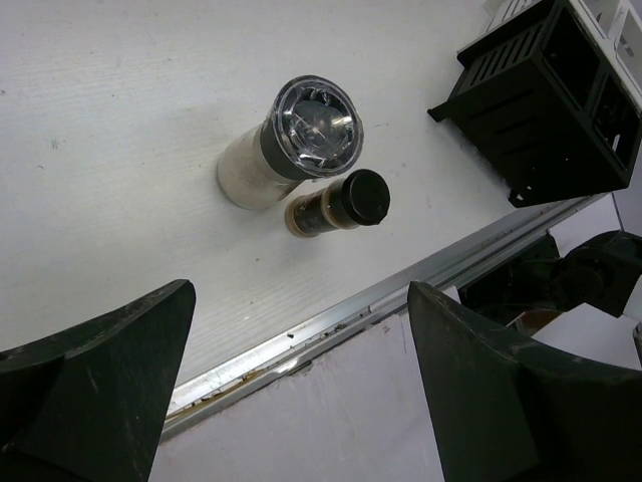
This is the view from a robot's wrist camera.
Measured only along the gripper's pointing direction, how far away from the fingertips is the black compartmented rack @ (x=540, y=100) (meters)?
approximately 0.270 m
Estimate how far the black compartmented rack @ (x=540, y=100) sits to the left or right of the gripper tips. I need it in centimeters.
22.5 cm to the right
